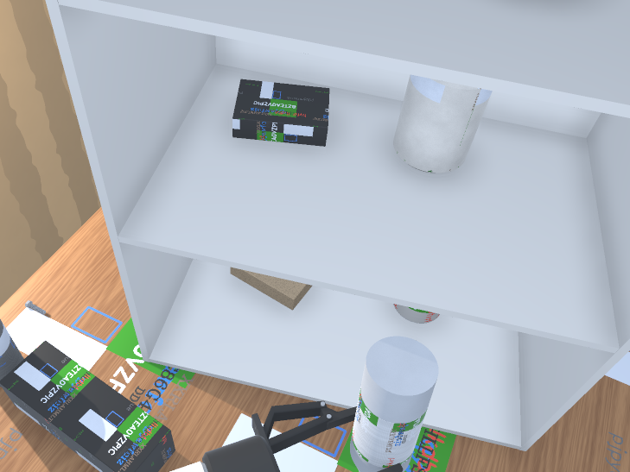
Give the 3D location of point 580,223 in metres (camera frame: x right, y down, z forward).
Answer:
(0.295, -0.014, 0.649)

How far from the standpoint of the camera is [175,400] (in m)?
0.740

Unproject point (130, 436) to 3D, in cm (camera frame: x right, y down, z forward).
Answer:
(-20.4, 22.2, 64.1)

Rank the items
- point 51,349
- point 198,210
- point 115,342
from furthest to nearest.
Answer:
point 115,342, point 51,349, point 198,210

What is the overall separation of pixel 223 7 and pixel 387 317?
55.2cm

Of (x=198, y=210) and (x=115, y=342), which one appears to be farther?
(x=115, y=342)

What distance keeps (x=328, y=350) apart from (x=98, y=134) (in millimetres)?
442

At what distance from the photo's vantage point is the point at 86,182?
1456mm

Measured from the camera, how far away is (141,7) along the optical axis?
1.256ft

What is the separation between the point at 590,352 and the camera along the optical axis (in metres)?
0.602

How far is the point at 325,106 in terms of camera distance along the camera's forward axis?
694 mm

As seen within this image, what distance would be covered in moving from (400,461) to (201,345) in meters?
0.350

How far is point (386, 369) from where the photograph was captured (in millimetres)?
474

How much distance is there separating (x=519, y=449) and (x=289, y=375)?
0.310 meters

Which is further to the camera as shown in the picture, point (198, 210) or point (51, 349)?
point (51, 349)

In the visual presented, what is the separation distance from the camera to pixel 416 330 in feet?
2.735

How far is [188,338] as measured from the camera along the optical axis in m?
0.790

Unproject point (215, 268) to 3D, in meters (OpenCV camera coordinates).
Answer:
(-0.149, 0.049, 0.870)

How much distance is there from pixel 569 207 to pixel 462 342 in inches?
10.20

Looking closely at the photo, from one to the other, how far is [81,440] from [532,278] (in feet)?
1.678

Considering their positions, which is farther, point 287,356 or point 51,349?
point 287,356

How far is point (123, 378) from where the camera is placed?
29.64 inches

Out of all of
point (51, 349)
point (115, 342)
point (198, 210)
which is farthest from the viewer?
point (115, 342)
